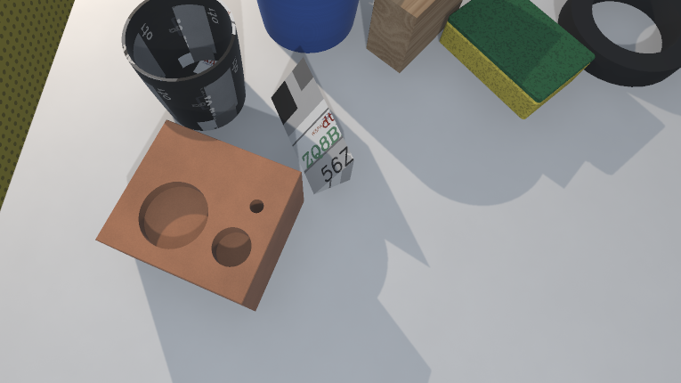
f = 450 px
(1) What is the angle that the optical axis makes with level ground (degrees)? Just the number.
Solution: 72
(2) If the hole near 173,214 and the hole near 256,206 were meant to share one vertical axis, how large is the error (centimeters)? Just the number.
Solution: 5.3
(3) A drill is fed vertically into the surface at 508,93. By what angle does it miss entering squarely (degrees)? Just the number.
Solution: 90
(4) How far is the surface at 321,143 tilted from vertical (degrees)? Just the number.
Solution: 37
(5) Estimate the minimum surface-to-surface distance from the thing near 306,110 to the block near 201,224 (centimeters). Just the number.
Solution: 1.0
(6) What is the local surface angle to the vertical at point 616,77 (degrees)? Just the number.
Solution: 0
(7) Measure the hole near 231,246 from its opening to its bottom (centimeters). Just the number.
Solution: 1.5
